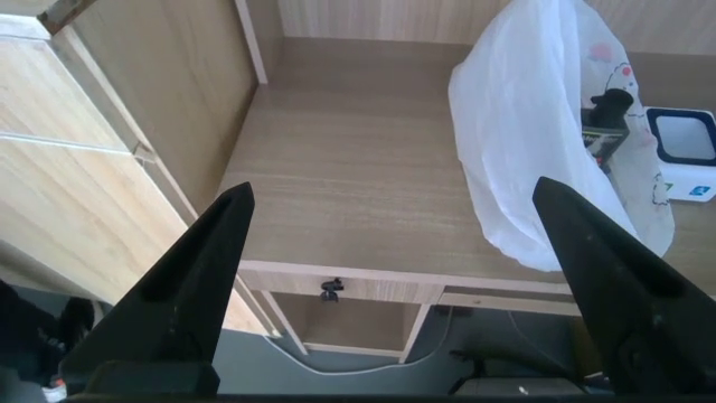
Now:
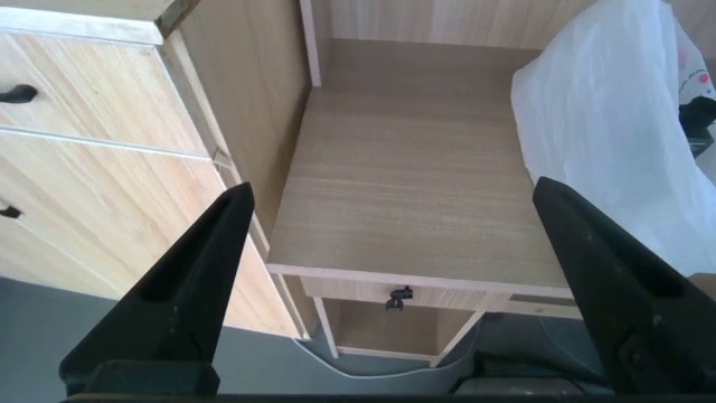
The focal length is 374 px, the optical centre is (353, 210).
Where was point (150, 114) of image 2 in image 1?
[62, 110]
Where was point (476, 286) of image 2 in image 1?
[399, 276]
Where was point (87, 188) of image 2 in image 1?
[25, 184]
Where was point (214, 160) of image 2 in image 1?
[135, 155]
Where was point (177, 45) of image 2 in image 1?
[73, 41]
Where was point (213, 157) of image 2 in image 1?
[133, 152]
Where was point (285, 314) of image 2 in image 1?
[247, 310]
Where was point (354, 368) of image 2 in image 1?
[324, 365]
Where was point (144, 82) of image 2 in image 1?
[47, 77]
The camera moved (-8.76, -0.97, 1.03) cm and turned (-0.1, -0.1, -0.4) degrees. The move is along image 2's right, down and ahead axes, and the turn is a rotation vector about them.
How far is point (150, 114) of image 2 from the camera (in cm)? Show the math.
In image 1: (62, 110)
Lens distortion: small
Without the rotation = (62, 110) rotated by (0.1, 0.1, 0.4) degrees = (64, 107)
Parallax in x = 64 - 150 = -86 px
Pixels from centre = 64 - 353 = -289 px
Depth = (focal length * move right - pixels from centre * move ahead) / parallax = (374 * (-8.76) - (-289) * 1.03) / (-86) = (-3276.24 - (-297.67)) / (-86) = -2978.57 / (-86) = 34.6 cm
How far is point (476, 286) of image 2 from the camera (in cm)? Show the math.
In image 1: (399, 276)
Lens distortion: small
Without the rotation = (399, 276) rotated by (0.1, 0.1, 0.4) degrees = (399, 276)
Parallax in x = 399 - 476 = -77 px
Pixels from centre = 399 - 353 = 46 px
Depth = (focal length * move right - pixels from centre * move ahead) / parallax = (374 * (-8.76) - 46 * 1.03) / (-77) = (-3276.24 - 47.38) / (-77) = -3323.62 / (-77) = 43.2 cm
